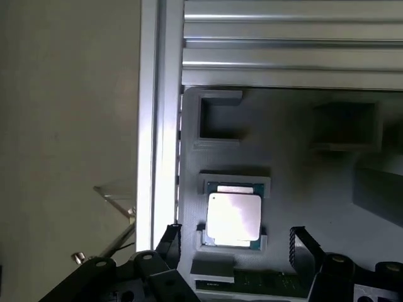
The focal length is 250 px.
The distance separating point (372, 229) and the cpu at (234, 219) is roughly 4in.
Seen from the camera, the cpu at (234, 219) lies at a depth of 7in.
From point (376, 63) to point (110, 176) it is 39in.
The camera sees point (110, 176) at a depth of 41in.
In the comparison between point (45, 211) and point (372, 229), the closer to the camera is point (372, 229).
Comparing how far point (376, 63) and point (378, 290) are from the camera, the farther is point (376, 63).
